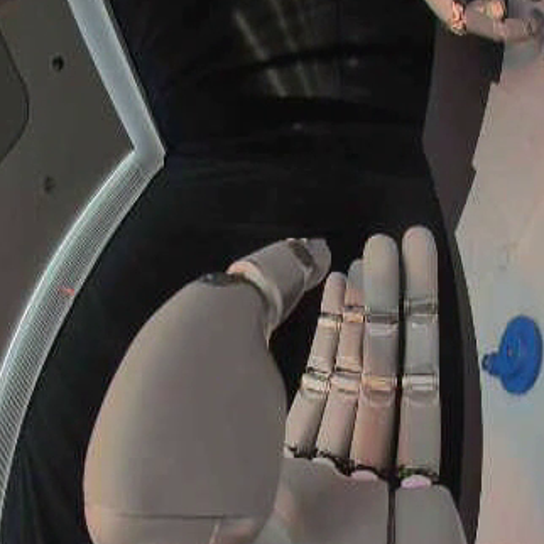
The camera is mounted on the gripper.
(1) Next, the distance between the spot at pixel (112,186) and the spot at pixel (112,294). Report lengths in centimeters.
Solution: 74.3 cm
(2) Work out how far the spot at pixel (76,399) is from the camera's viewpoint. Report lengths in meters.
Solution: 0.732 m
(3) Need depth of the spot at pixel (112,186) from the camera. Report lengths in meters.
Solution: 1.361 m
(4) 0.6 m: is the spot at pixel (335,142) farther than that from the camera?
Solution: yep
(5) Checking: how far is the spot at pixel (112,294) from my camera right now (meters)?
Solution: 1.013 m
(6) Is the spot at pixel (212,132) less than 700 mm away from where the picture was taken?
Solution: nope
